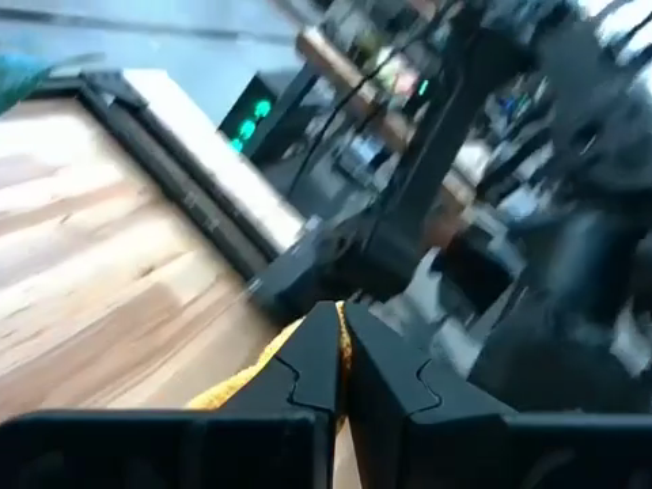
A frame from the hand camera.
What distance separates the spot at pixel (280, 309) from the camera?
It's 19.9 in away.
What's the range from the camera to the spot at pixel (624, 376)?
I'd estimate 10.4 in.
Which sits in front relative to the camera, the spot at pixel (239, 121) or the spot at pixel (397, 223)?
Pretty sure it's the spot at pixel (397, 223).
Would you say the spot at pixel (287, 110) lies more than 34 in from where the camera is? Yes or no?
yes
Quick one: depth of the spot at pixel (25, 315)?
Estimated at 13.2 in.
